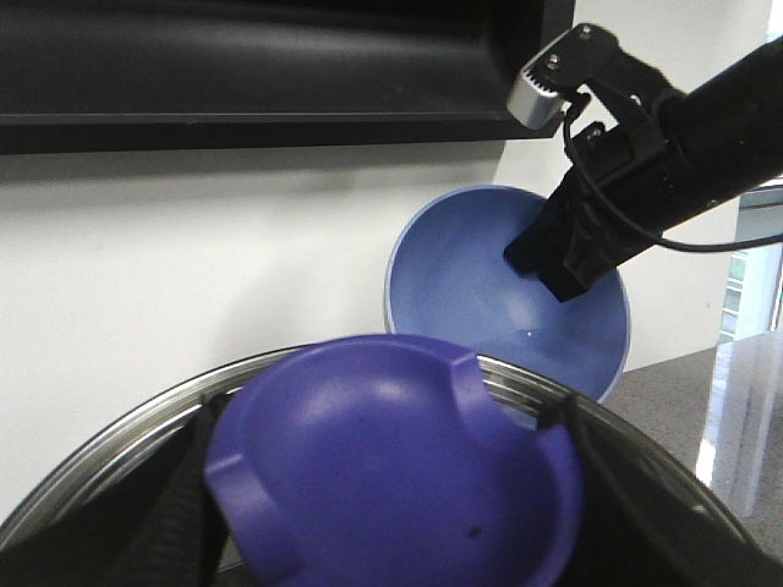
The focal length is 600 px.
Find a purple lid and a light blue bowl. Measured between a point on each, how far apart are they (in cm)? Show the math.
Purple lid: pixel (368, 464), depth ≈ 10.1 cm
Light blue bowl: pixel (453, 286), depth ≈ 38.4 cm
Offset across the image ≈ 4.8 cm
Depth offset = 38.4 − 10.1 = 28.3 cm
Distance = √(offset across the image² + depth offset²) = √(4.8² + 28.3²) = 28.7 cm
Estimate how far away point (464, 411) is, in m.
0.11
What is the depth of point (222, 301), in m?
0.49
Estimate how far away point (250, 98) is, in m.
0.41
